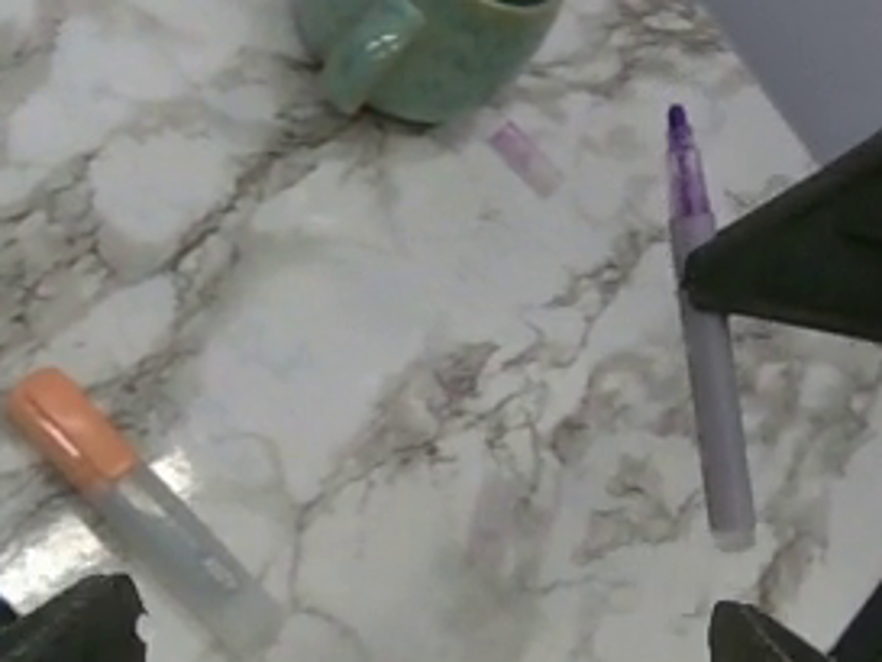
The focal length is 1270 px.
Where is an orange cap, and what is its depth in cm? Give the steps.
Location: (50, 408)
Edges: (24, 379), (114, 480)
Size in the image = √((114 - 24)² + (480 - 379)²) = 135 px
Real size ≈ 4.4 cm
Depth = focal length × real size / size in the image = 1270 × 4.4 / 135 = 41.4 cm
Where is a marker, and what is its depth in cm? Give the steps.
Location: (156, 531)
Edges: (19, 383), (264, 645)
Size in the image = √((264 - 19)² + (645 - 383)²) = 359 px
Real size ≈ 11.9 cm
Depth = focal length × real size / size in the image = 1270 × 11.9 / 359 = 42.1 cm
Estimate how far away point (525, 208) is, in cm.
59.1
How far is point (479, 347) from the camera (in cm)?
54.4
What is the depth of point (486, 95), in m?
0.547
